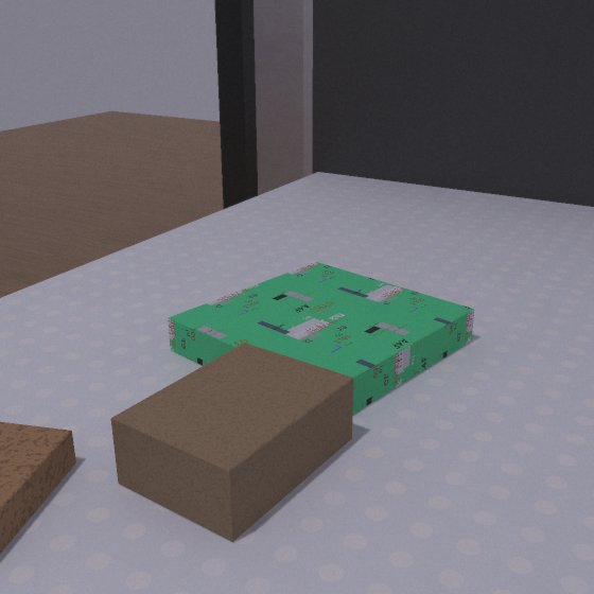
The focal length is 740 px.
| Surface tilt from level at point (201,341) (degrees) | 90 |
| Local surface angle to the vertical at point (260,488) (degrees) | 0 |
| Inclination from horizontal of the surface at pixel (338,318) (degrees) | 0 |
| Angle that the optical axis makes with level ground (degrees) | 22 |
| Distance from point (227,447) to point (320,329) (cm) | 20 |
